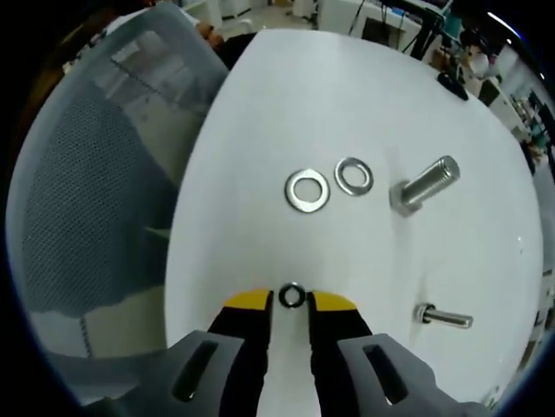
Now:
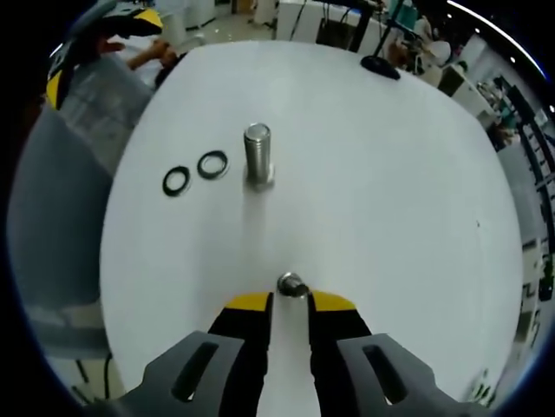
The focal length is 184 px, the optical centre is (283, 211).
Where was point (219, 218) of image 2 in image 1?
[370, 246]
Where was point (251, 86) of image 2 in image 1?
[361, 85]
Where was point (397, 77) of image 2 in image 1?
[466, 98]
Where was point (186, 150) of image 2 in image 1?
[311, 149]
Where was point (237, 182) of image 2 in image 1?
[384, 204]
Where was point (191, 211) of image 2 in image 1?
[334, 235]
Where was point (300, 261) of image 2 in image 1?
[431, 289]
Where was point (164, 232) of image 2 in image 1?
[293, 261]
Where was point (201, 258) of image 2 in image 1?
[348, 294]
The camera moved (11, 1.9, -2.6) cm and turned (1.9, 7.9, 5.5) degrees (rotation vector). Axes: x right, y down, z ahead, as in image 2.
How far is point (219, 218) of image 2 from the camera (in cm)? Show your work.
Same point in image 1: (370, 246)
Lens distortion: too large to triangulate
Estimated depth ≈ 16.2 cm
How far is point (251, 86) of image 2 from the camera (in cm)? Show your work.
Same point in image 1: (361, 85)
Lens distortion: too large to triangulate
Estimated depth ≈ 22.7 cm
